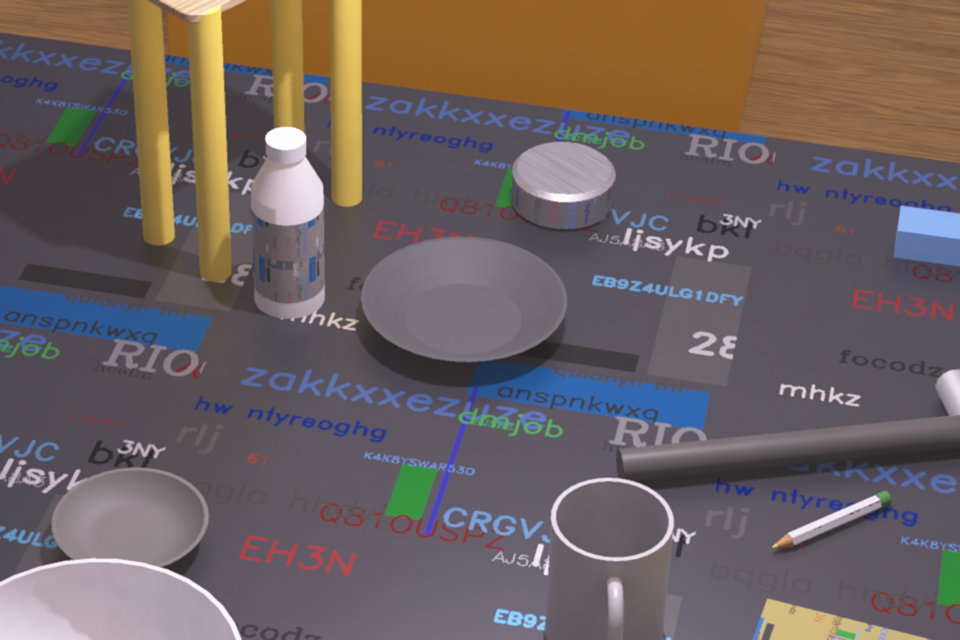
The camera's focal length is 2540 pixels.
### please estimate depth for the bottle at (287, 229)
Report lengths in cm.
193

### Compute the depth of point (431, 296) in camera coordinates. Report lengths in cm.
200

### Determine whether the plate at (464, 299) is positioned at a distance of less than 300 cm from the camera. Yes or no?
Yes

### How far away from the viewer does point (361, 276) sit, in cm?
203

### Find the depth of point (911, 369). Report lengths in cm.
195

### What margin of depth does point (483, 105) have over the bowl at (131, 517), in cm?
44

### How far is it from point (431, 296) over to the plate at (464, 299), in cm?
3

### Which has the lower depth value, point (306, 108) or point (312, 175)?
point (312, 175)

